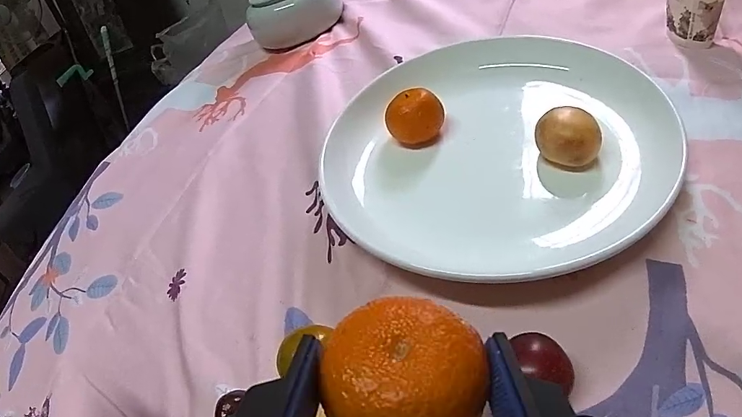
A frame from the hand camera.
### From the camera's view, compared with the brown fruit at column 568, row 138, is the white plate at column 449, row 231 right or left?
Left

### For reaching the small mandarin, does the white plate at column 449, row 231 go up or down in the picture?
Up

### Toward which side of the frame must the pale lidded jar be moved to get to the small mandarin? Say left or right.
Right

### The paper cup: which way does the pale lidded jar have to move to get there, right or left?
Right

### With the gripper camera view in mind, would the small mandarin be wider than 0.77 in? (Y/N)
Y

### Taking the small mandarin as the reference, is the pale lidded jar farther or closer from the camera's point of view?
Farther

